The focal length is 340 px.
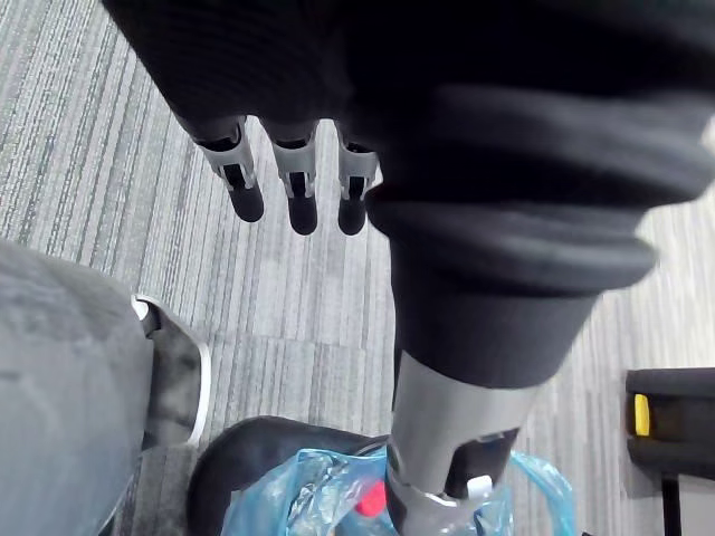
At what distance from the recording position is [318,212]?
20.09 inches

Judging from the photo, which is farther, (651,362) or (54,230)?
(651,362)

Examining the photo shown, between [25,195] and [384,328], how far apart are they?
462mm

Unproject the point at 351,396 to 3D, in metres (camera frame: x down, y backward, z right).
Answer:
(0.179, -0.503, -0.022)

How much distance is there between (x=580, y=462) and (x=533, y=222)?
107.0cm

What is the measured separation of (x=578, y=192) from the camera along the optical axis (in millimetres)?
51

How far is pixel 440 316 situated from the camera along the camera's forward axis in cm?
6.7

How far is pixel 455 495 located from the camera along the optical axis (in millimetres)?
86

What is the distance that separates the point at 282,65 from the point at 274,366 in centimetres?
43.0

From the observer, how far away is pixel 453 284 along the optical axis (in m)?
0.064

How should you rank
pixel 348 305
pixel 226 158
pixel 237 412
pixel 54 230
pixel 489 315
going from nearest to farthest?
pixel 489 315 → pixel 226 158 → pixel 54 230 → pixel 237 412 → pixel 348 305

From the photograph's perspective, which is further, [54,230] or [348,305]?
[348,305]

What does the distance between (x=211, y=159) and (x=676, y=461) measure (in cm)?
143.9

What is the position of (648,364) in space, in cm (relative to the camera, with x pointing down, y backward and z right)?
(30.5, -117.3, 99.4)

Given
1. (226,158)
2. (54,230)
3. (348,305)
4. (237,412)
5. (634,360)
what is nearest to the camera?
(226,158)

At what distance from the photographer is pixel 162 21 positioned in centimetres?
5.6

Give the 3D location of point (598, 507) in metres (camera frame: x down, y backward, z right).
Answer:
(0.609, -0.881, 0.617)

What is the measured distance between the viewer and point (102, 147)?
14.60 inches

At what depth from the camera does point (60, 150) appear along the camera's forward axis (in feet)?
1.151

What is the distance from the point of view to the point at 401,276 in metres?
0.070

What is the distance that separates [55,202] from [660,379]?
58.46 inches

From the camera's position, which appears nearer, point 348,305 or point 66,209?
point 66,209

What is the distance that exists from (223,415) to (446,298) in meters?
0.424
